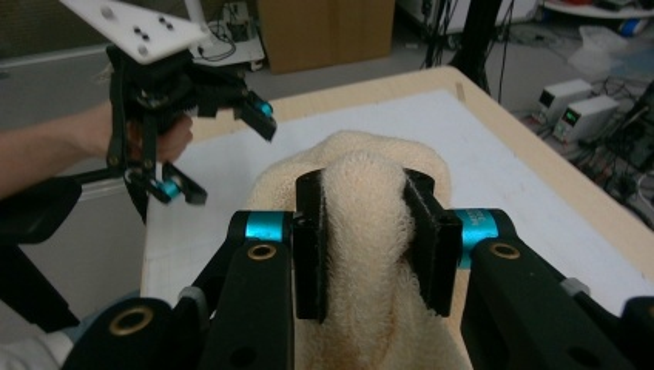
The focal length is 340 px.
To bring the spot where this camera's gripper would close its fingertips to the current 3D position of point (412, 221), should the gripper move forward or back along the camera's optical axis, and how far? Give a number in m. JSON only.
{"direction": "back", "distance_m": 0.024}

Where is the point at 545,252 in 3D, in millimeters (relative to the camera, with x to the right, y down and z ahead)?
(241, 75, 367)

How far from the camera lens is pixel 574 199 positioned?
0.419m

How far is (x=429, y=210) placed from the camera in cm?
8.1

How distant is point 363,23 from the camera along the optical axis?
1.902 m

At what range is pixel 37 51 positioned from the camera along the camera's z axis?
224.9 centimetres

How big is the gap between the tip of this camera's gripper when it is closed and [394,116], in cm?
46.8

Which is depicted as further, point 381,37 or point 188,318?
point 381,37

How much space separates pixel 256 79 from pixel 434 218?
6.624 feet

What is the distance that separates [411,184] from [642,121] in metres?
1.683

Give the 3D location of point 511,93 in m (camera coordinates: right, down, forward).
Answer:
(0.972, -0.481, 1.755)

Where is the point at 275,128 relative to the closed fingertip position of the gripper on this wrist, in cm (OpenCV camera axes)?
(-5.7, -5.9, 20.6)

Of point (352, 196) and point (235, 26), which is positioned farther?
point (235, 26)

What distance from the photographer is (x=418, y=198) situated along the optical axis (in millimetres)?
87

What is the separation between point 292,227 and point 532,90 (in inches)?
81.98

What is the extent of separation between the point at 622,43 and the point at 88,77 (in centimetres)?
327.5

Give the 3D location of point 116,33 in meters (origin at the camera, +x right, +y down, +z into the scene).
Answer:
(-0.144, -0.104, 0.229)

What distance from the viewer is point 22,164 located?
32.0cm

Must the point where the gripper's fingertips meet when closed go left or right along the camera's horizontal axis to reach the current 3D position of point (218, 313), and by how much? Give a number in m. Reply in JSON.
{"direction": "left", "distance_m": 0.026}

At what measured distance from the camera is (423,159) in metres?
0.140

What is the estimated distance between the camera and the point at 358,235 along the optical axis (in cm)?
8.5

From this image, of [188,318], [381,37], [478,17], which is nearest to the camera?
[188,318]

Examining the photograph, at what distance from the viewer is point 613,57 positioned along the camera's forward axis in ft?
6.283

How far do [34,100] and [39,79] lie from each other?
0.286 meters

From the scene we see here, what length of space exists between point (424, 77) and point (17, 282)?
2.334 feet

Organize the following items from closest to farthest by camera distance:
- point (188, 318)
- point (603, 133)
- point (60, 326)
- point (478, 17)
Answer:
1. point (188, 318)
2. point (60, 326)
3. point (478, 17)
4. point (603, 133)

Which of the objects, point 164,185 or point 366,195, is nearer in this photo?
point 366,195
